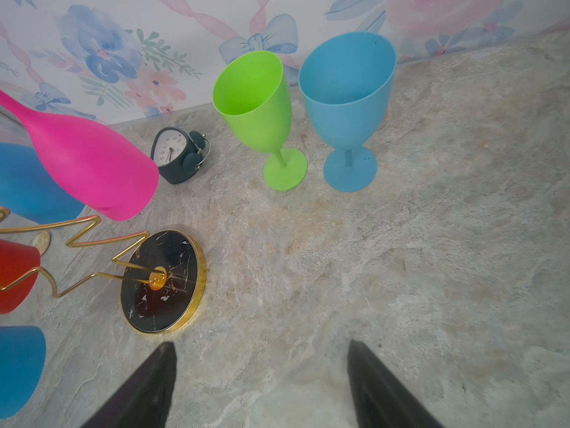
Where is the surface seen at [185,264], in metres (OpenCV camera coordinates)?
(-0.159, 0.074, 0.370)

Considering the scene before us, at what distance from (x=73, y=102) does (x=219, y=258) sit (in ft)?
1.838

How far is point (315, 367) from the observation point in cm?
29.8

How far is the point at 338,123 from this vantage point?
237 millimetres

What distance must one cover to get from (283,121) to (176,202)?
27.5 cm

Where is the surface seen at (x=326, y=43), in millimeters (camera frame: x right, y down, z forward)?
(39, -157, 246)

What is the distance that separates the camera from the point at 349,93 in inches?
10.99

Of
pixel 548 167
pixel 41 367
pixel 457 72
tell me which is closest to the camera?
pixel 41 367

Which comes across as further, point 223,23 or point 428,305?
point 223,23

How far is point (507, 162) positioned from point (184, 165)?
0.455 metres

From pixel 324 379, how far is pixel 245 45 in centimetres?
49.3

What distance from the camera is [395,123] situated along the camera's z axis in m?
0.384

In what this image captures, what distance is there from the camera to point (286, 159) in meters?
0.408

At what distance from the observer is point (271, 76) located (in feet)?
0.922

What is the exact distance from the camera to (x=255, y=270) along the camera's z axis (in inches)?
14.17

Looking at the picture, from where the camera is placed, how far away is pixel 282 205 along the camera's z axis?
38.6 cm

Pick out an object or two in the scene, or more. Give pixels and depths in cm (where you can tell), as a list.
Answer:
- gold wire wine glass rack [162,281]
- small alarm clock [178,156]: 40.8 cm

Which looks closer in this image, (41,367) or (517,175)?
(41,367)
